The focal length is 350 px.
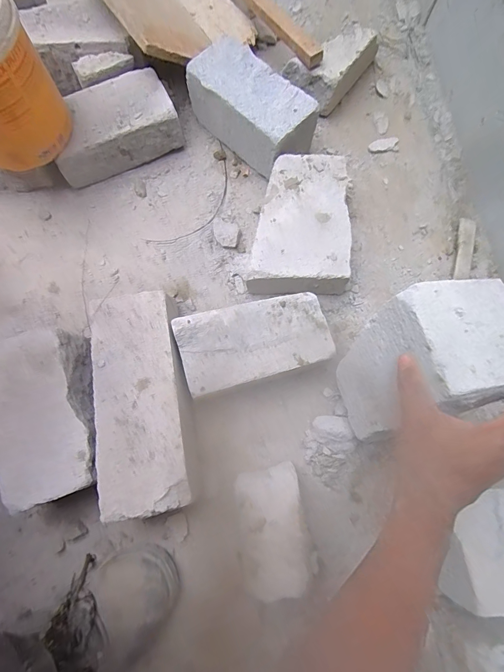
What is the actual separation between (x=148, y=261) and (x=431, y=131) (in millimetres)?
571

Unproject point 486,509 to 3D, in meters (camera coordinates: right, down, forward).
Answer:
(0.283, 0.210, 0.422)

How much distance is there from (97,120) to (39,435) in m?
0.47

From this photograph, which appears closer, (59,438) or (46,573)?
(59,438)

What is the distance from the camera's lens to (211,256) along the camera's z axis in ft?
1.87

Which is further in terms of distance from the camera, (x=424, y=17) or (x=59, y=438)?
(x=424, y=17)

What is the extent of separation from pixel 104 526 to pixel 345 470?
13.22 inches

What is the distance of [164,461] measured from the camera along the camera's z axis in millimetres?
393

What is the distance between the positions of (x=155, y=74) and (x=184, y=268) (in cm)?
32.7

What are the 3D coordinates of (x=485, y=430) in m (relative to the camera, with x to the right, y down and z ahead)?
(0.171, 0.069, 0.255)

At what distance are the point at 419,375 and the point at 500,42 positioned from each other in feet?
1.90

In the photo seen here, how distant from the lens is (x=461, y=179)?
62.3cm

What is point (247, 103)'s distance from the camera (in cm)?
53.2

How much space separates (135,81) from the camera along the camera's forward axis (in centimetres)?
56.2

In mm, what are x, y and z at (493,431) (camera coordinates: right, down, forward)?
(175, 69, 253)

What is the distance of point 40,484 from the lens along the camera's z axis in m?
0.38

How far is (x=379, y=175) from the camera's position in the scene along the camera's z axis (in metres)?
0.62

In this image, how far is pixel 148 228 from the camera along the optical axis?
1.923ft

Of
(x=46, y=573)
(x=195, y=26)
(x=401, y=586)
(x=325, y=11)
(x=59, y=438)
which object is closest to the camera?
(x=401, y=586)

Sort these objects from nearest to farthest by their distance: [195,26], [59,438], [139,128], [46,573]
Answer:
[59,438] → [46,573] → [139,128] → [195,26]

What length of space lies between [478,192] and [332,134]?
27.3cm

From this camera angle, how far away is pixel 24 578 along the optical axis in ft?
1.48

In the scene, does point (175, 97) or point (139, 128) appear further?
point (175, 97)
